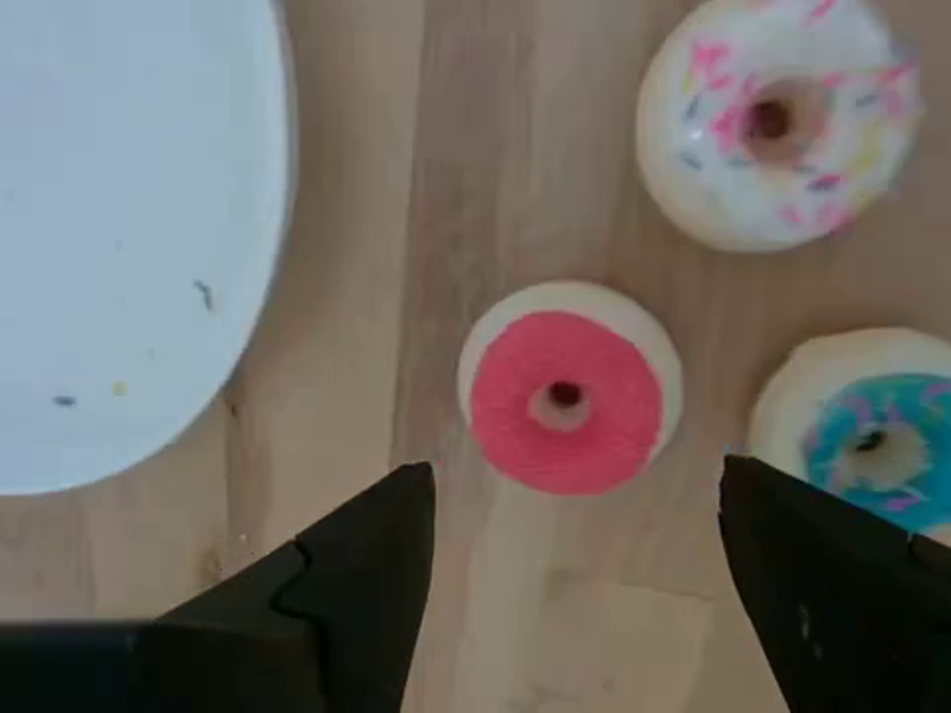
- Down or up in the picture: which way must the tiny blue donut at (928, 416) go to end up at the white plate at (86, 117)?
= up
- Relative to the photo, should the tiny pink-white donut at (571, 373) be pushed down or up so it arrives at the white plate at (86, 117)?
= up
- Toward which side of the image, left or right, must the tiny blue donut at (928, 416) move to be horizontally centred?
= left
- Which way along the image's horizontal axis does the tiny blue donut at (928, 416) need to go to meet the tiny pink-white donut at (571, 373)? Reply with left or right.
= left
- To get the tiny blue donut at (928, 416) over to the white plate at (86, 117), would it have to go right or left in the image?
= left
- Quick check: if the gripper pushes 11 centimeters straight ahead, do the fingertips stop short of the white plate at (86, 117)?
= no
